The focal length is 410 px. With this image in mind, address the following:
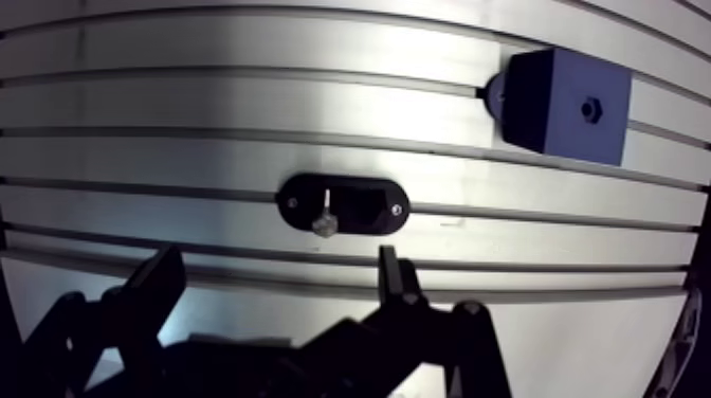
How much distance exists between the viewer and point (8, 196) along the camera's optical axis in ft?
1.015

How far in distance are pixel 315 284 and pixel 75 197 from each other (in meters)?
0.241

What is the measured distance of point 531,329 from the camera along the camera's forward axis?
361mm

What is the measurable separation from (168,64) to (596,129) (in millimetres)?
331

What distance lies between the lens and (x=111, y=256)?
1.093ft

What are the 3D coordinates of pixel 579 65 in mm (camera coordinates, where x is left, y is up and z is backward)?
(-158, 101, -236)

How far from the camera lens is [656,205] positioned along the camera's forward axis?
13.51 inches

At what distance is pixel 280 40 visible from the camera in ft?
0.951

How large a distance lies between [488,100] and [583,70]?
0.085 meters

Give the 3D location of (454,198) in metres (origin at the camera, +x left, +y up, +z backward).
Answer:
(-0.086, 0.010, -0.331)

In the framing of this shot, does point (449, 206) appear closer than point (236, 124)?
No

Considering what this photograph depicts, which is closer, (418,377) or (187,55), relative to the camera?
(187,55)

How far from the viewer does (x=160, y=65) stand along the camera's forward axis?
0.289 m

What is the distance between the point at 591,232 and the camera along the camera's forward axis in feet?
1.138

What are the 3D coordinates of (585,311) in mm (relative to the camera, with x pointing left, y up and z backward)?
(-242, -105, -359)

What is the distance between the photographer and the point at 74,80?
0.939ft

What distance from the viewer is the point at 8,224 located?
1.055 feet

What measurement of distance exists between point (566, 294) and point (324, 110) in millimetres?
292

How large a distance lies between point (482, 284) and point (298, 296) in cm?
16.7

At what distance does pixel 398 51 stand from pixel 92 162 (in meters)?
0.279

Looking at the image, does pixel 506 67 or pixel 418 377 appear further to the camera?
pixel 418 377
